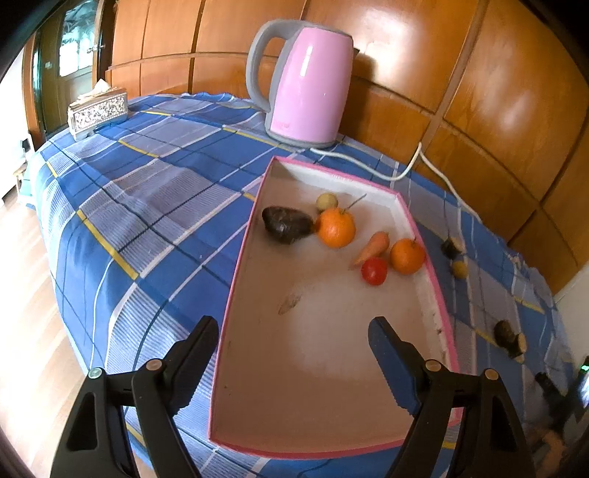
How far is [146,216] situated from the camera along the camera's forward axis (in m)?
0.206

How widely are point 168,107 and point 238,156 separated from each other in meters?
0.404

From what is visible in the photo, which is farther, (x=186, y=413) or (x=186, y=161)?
(x=186, y=161)

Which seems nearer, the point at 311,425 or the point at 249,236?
the point at 311,425

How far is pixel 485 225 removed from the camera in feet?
1.488

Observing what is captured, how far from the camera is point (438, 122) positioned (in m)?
0.381

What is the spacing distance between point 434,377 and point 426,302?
0.170 meters

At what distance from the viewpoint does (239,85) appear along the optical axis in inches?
21.26

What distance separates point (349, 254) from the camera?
0.232 m

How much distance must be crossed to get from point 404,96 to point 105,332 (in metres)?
0.663

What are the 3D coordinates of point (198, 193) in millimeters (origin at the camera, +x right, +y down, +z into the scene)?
(-113, -75, 249)

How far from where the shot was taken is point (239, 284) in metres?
0.174

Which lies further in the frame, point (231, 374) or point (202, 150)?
point (202, 150)

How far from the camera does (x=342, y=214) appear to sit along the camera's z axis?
21.6 cm

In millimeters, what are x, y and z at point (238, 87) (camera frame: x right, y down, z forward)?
(-168, -527, 544)

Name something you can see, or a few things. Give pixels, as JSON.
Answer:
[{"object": "pink-rimmed tray", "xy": [235, 294]}]

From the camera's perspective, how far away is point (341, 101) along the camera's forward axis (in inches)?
13.40

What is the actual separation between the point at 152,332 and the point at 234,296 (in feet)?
0.247
